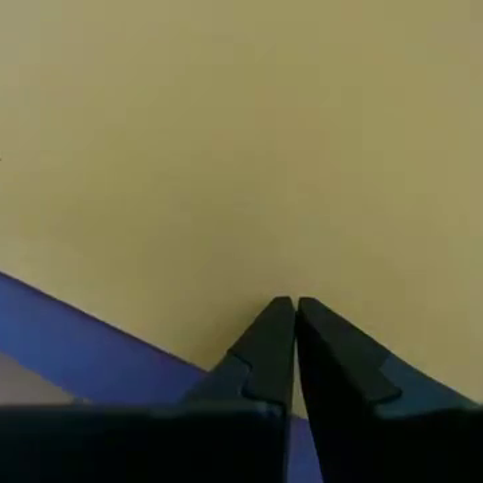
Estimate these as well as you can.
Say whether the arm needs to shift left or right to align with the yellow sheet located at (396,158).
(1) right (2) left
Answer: 1
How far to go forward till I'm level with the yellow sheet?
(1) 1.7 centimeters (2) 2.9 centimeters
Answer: 2
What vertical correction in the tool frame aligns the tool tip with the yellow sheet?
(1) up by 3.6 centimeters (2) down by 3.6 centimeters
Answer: 1
